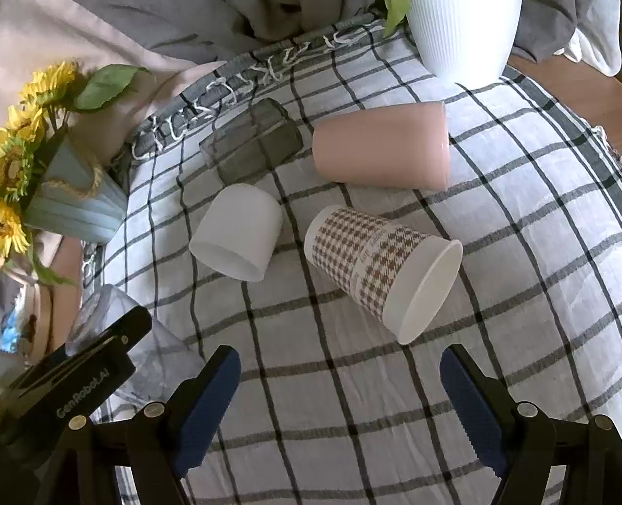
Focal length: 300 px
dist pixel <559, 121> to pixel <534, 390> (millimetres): 267
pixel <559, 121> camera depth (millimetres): 210
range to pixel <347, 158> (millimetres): 223
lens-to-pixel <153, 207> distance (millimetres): 367
